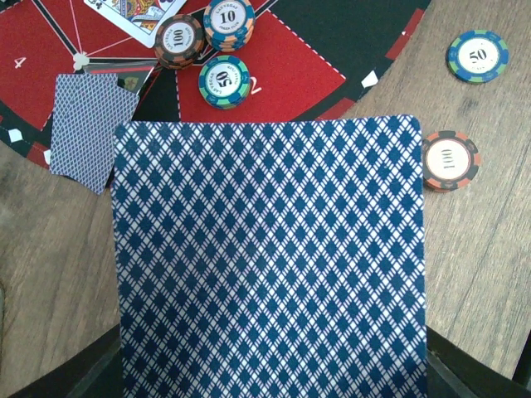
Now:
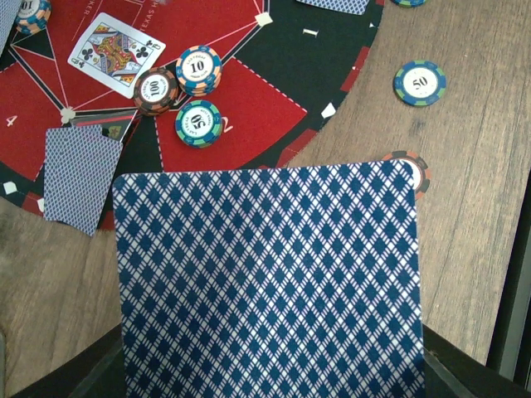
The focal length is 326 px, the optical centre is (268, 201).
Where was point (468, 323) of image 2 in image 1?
[500, 326]
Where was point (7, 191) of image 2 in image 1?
[12, 139]
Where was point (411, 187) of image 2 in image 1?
moved
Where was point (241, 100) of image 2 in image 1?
[273, 60]
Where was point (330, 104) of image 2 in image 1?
[372, 72]
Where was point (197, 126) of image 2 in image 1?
[223, 84]
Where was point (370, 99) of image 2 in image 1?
[418, 71]
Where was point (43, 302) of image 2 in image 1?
[45, 259]
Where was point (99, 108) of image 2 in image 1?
[116, 56]
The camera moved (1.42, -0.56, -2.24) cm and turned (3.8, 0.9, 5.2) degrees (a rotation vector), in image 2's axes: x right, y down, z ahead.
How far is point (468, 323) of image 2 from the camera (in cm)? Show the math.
In image 1: (500, 326)
Lens distortion: small
Without the rotation = (500, 326) rotated by (-3.8, -0.9, -5.2) degrees = (510, 328)
Parallax in x = 510 - 468 = 42 px
Pixels from centre = 510 - 268 = 242 px
Depth = (focal length · move right - pixels from centre · move ahead) / parallax = (326 · 1.42 - 242 · (-2.24)) / 42 = (462.92 - (-542.08)) / 42 = 1005 / 42 = 23.9 cm
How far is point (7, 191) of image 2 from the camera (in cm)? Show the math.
In image 1: (12, 139)
Lens distortion: small
Without the rotation = (12, 139) rotated by (-3.8, -0.9, -5.2) degrees = (2, 184)
Parallax in y = 184 - 191 = -7 px, too small to triangulate
Depth by eye ≈ 30.6 cm
